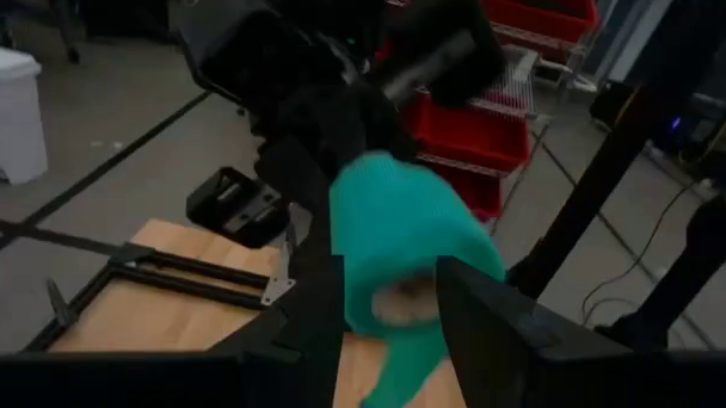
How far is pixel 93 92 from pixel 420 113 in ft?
8.69

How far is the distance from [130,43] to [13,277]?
3469 millimetres

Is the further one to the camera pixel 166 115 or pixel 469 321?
pixel 166 115

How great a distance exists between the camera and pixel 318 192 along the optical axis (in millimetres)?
192

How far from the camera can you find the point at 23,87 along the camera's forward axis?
1.79 m

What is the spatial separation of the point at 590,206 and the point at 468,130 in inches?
63.93

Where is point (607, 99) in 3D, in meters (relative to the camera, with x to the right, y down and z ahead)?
(3.016, -1.291, 4.780)

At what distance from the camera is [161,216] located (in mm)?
2027

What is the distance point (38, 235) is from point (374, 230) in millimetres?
2192

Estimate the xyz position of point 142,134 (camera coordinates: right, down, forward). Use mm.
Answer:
(-1548, -491, 2682)

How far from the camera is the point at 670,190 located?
3957 mm

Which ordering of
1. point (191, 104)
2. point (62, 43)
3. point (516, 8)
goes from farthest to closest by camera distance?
1. point (62, 43)
2. point (191, 104)
3. point (516, 8)

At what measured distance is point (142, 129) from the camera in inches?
107.53

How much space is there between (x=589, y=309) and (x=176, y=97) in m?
3.45

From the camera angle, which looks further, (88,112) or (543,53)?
(88,112)

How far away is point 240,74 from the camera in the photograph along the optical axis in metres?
0.18

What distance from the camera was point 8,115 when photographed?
1796mm

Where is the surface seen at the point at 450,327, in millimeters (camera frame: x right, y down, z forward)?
(22, 30, 95)

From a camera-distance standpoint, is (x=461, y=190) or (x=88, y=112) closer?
(x=461, y=190)

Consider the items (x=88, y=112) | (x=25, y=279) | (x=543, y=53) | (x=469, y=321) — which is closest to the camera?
(x=469, y=321)

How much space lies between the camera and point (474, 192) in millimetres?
2219

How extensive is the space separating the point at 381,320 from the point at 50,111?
3407 mm

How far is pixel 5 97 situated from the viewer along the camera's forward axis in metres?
1.75
